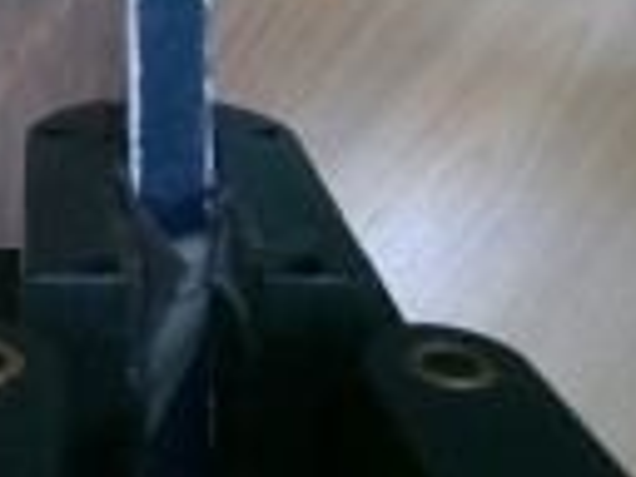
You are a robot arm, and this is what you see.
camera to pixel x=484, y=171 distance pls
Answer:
314 mm
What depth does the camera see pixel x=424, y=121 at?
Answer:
308 mm
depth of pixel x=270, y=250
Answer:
81 mm
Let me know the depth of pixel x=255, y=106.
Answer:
289 mm
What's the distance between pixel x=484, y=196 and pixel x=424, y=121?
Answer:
26 mm
